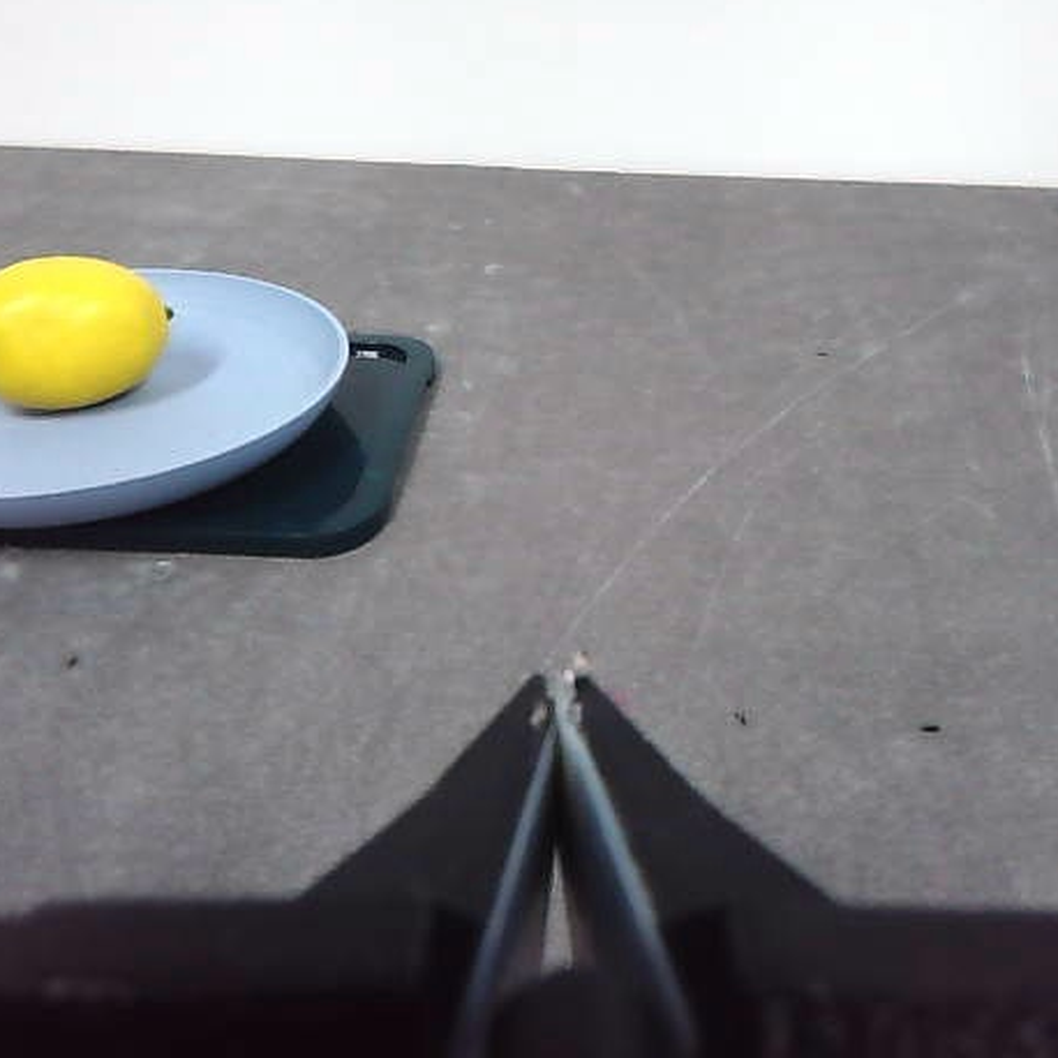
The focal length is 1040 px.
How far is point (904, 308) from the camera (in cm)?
54.0
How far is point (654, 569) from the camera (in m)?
0.352
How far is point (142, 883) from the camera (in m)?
0.247
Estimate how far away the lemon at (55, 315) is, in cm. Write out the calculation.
True size ≈ 5.6 cm
Edge pixels: (55, 257), (55, 410)
Apparent size = 410 - 257 = 153 px
Depth = focal length * true size / apparent size = 1040 * 5.6 / 153 = 38.1 cm
